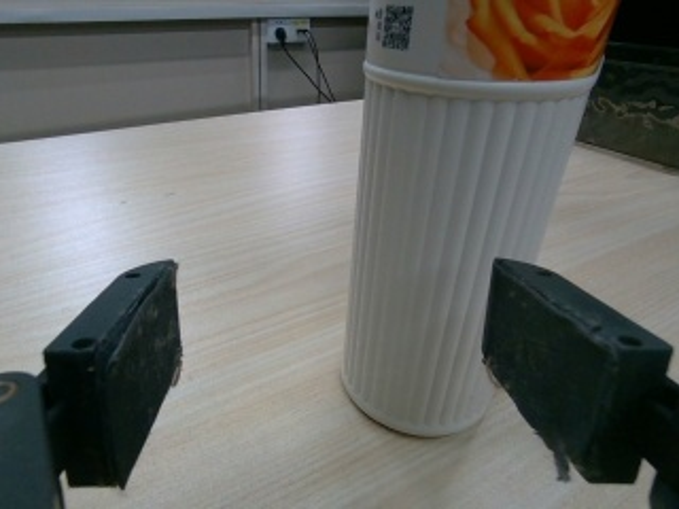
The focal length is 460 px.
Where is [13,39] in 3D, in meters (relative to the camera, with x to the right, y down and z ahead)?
(-0.894, -0.592, 1.179)

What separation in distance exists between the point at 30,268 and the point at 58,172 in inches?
5.67

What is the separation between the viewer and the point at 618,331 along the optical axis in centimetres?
7.2

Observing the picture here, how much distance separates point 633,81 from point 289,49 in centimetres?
143.7

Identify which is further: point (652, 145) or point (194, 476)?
point (652, 145)

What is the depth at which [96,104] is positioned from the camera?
53.60 inches

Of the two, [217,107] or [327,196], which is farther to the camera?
[217,107]

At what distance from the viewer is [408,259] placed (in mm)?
137

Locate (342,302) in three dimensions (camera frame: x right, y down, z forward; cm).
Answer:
(0.1, 2.4, 22.8)

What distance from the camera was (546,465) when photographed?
0.159 meters

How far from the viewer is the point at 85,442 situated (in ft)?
0.208

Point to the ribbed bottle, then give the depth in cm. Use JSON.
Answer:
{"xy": [463, 244], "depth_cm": 13.2}

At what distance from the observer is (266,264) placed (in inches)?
9.95

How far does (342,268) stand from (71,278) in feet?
0.468

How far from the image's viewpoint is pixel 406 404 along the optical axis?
0.515ft

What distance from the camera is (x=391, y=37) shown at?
0.381 feet

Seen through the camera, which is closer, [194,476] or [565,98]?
[565,98]

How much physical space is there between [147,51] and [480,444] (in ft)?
5.086
